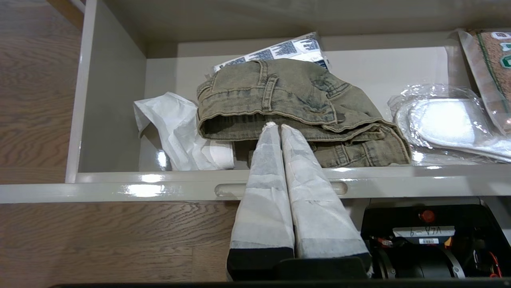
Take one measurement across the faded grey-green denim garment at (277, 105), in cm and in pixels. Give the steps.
Actual span ≈ 28.0 cm
Opposite edges: (199, 86), (404, 136)
Span in the image = √((404 - 199)² + (136 - 86)²) = 211 px
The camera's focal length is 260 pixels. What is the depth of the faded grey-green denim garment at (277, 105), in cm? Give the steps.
Depth = focal length · actual span / span in the image = 260 · 28.0 / 211 = 34.5 cm
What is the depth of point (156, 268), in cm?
81.4
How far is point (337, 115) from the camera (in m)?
0.32
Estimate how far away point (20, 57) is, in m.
1.02
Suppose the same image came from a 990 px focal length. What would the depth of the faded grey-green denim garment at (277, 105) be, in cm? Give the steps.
Depth = focal length · actual span / span in the image = 990 · 28.0 / 211 = 131.4 cm
